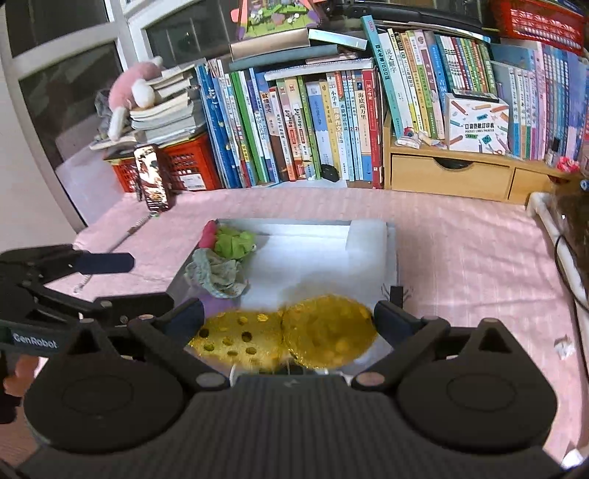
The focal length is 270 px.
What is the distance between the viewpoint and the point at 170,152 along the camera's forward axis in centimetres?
56.6

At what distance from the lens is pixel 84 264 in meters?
0.178

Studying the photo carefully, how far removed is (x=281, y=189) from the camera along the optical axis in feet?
1.853

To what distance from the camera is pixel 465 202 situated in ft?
1.372

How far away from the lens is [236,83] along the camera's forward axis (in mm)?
470

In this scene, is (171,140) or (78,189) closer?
(171,140)

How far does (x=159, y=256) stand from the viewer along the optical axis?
46.4 centimetres

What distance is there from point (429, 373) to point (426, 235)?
0.373 metres

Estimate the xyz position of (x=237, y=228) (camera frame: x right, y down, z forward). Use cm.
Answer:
(-8.9, -0.9, 45.4)

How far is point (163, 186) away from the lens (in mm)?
576

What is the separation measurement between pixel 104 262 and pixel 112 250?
39.5 cm

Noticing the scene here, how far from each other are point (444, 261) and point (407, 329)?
29.9 centimetres

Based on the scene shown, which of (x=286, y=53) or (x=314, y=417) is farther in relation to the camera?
(x=286, y=53)

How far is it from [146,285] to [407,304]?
1.304 ft

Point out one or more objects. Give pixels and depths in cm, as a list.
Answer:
- pink cloth (479, 258): 32.4 cm
- gold sequin bow (258, 335): 11.6 cm

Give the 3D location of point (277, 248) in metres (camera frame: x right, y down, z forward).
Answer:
(-0.022, 0.021, 0.419)

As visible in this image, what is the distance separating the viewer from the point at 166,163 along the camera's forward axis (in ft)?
1.925

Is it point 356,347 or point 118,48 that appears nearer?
point 356,347
